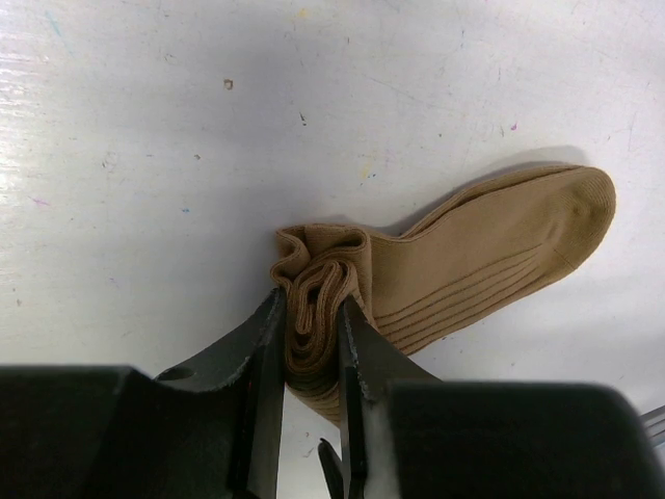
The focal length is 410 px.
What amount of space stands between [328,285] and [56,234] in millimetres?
83

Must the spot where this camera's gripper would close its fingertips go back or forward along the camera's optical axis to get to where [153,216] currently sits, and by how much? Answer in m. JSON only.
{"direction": "back", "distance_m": 0.026}

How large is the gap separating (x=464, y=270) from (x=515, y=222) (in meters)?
0.03

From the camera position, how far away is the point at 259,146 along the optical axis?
5.07 inches

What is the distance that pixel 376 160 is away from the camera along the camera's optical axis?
0.15m

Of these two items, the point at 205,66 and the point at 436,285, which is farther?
the point at 436,285

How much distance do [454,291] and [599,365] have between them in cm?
23.2

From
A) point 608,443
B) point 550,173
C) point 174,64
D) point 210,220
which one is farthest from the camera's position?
point 550,173

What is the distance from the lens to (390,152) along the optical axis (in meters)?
0.15

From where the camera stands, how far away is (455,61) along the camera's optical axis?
0.15 metres

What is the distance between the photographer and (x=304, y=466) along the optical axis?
0.21 meters

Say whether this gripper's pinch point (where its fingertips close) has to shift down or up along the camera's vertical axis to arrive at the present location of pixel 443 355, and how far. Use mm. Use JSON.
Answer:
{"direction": "down", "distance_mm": 40}

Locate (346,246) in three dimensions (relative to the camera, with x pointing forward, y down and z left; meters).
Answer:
(0.149, -0.002, -0.006)

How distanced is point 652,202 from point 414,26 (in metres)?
0.22

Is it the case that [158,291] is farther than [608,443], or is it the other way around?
[158,291]

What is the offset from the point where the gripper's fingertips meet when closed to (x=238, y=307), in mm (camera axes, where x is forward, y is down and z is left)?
(3, 3, 29)

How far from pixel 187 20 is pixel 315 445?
195mm

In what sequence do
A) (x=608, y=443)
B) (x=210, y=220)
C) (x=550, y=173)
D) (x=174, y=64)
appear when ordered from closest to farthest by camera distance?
(x=608, y=443) < (x=174, y=64) < (x=210, y=220) < (x=550, y=173)

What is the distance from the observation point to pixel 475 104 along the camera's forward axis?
0.16 metres

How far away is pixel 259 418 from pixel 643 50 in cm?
23.5

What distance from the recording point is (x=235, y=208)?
134 millimetres

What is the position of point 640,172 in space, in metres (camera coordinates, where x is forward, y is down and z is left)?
(0.236, -0.047, -0.181)

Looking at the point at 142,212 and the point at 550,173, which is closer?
the point at 142,212

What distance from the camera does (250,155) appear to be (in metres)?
0.13

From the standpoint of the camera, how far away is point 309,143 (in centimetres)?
13.6

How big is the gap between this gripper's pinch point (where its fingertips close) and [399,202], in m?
0.05

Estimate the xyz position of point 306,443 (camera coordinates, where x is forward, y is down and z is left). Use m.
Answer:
(0.206, 0.097, 0.013)
